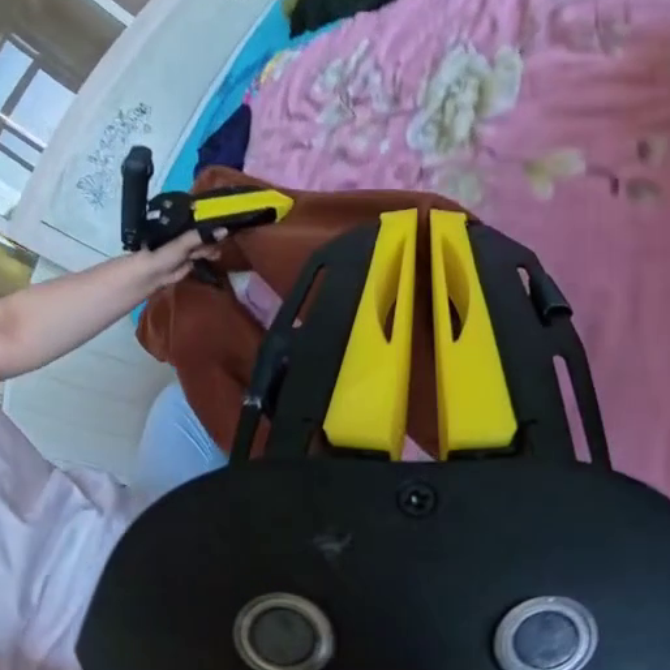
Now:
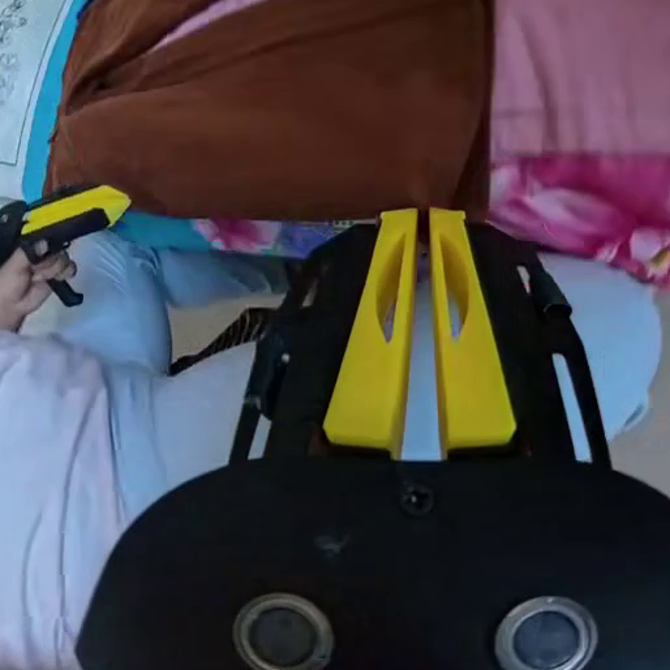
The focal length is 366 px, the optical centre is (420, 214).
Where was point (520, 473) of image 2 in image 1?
on the gripper
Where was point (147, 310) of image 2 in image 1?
hidden
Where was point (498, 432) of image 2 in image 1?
on the gripper
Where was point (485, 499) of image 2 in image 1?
on the gripper
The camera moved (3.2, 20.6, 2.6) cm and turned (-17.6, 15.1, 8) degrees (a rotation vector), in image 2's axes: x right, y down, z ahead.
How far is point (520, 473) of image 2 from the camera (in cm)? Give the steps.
Same point in image 1: it moves with the camera, so can't triangulate
Depth ~ 4.7 cm
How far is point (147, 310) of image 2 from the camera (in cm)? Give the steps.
Same point in image 1: hidden, so can't triangulate
Depth ~ 45.6 cm
